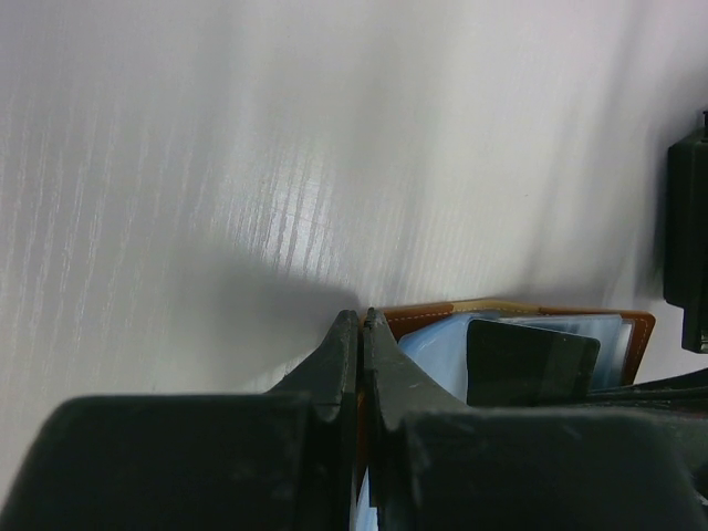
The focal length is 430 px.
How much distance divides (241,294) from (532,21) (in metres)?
0.14

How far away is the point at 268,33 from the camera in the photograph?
0.376 ft

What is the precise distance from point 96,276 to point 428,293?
0.11 m

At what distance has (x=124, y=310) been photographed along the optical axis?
11.4 cm

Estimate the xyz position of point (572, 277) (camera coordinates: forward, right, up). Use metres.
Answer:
(0.213, 0.105, -0.005)

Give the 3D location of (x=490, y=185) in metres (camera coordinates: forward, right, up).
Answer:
(0.170, 0.052, 0.032)

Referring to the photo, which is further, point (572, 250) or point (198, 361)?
point (572, 250)

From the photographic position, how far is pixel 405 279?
16.0 centimetres

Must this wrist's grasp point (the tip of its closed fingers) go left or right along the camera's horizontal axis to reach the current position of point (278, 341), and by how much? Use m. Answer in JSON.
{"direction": "left", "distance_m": 0.027}

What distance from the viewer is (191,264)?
0.12 m

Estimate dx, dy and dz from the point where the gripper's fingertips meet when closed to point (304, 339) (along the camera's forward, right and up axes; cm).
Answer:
(-0.5, -1.9, -0.5)

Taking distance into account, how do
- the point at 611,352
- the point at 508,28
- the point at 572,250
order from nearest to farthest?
the point at 508,28
the point at 611,352
the point at 572,250

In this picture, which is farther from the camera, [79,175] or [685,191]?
[685,191]

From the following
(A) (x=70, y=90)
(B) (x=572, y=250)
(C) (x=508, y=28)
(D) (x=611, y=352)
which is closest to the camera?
(A) (x=70, y=90)

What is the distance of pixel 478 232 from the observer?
17.3 centimetres

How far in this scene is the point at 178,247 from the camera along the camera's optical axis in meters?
0.12

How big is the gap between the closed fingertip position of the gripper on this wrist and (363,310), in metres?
0.005

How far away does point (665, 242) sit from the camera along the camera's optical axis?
248mm

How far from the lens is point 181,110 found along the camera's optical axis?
109mm

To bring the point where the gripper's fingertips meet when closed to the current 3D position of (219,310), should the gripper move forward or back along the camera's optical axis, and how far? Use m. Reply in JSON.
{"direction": "back", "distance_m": 0.022}

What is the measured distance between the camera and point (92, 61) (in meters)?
0.10

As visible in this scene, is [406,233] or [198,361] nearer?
[198,361]

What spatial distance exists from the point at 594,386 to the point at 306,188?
0.15 meters

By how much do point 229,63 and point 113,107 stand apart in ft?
0.10

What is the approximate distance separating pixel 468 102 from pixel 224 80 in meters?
0.09

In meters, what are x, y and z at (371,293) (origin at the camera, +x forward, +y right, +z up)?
(0.153, 0.004, -0.010)

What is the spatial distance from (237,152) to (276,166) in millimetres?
12
